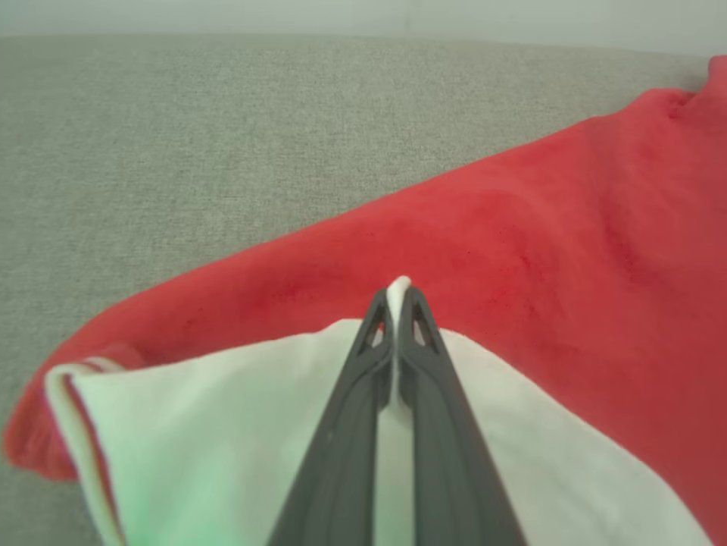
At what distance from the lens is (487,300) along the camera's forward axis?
0.432 feet

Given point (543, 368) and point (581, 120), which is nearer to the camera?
point (543, 368)

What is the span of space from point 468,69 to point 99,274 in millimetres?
227

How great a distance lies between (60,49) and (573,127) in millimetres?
305

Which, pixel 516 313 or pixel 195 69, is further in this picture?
pixel 195 69

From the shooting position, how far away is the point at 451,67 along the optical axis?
0.227 m

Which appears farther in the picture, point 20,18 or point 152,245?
point 20,18

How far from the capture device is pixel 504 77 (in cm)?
22.3

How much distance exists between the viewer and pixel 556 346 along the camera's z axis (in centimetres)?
12.1

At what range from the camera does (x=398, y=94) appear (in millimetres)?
207

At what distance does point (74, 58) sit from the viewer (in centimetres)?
22.2

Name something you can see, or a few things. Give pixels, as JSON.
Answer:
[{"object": "white sleeve", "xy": [226, 409]}]

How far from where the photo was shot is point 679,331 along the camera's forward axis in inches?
4.76

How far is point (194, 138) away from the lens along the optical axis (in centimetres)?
18.4

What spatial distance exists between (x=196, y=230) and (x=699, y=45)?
57.6cm

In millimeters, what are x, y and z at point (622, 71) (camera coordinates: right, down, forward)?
(178, -139, 236)

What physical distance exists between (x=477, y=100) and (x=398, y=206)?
0.357 feet

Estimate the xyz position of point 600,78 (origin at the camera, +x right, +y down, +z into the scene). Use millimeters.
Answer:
(157, -129, 229)
